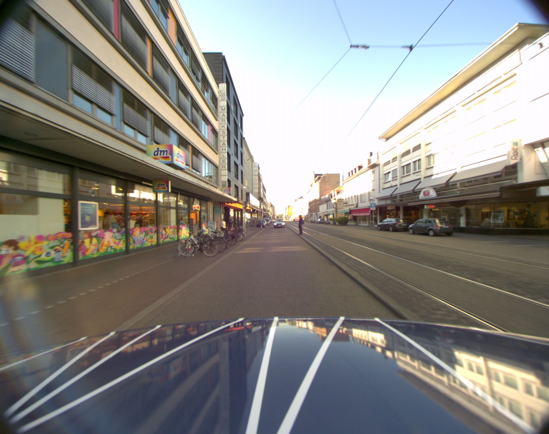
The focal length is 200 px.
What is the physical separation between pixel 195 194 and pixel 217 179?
678 cm

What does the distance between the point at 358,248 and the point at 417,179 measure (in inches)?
786

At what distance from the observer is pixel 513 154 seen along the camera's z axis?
13224mm

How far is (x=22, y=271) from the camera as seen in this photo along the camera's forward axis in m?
4.95

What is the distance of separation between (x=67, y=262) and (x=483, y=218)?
3412 centimetres

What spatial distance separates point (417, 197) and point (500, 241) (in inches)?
479

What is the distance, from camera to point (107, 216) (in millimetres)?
9455

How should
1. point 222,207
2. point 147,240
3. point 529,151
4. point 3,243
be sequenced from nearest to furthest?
point 3,243, point 147,240, point 529,151, point 222,207

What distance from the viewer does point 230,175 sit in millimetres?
25436

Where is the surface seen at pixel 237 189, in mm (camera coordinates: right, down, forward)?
(-5742, -4312, 30793)

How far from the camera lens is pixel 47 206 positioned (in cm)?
561

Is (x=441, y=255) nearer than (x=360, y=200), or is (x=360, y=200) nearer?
(x=441, y=255)

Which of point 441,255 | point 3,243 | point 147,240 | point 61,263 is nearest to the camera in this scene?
point 3,243

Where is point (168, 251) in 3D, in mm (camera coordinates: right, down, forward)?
(-5324, 1754, 9878)

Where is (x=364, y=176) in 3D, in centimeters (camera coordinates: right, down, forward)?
(1747, -786, 3777)

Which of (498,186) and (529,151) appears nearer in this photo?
(529,151)

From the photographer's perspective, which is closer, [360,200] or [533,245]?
[533,245]

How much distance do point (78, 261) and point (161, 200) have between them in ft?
19.8

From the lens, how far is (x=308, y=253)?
9185 millimetres

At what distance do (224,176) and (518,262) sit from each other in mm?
21420

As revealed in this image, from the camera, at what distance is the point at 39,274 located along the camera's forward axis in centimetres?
532

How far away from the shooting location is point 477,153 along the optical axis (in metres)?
16.5

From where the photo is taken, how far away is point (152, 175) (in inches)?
319
